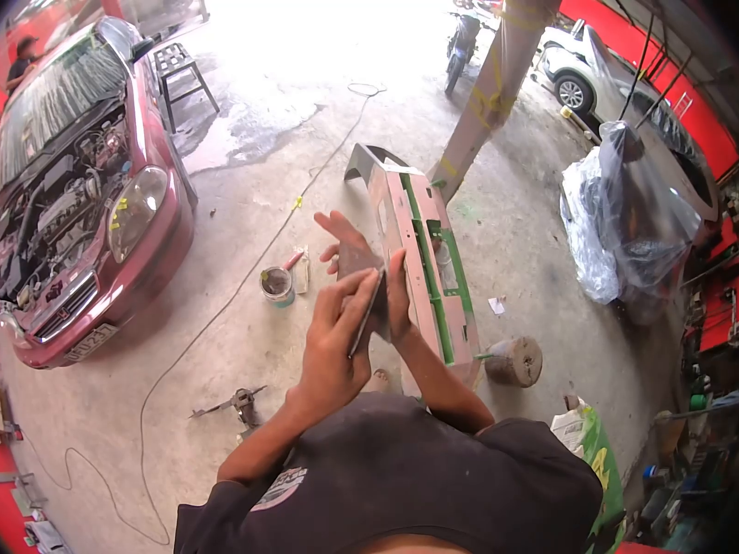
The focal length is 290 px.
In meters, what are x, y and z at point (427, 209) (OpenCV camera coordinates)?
(0.238, -0.272, 1.120)

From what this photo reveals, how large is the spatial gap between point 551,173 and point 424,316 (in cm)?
330.3

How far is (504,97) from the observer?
74.9cm

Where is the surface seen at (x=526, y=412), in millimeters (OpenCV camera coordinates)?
(1042, 873, 1511)

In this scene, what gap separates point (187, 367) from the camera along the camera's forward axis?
135.3cm

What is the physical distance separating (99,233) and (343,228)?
123.2 centimetres

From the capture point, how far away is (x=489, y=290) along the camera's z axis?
184.6 centimetres

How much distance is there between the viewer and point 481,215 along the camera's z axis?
7.051ft

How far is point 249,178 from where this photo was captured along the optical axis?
6.054 ft

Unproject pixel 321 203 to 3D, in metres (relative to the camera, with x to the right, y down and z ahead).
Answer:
(-0.321, -0.496, 1.858)

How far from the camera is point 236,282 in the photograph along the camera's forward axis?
1601 millimetres

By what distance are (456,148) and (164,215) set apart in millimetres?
1324

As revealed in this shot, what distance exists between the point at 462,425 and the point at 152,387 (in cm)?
174.0

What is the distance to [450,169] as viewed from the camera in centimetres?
116.5

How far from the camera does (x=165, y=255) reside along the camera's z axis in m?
1.126

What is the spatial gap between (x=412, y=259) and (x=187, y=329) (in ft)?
4.511

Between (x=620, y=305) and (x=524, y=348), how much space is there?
259.4cm

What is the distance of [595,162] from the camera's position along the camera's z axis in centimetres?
259.5
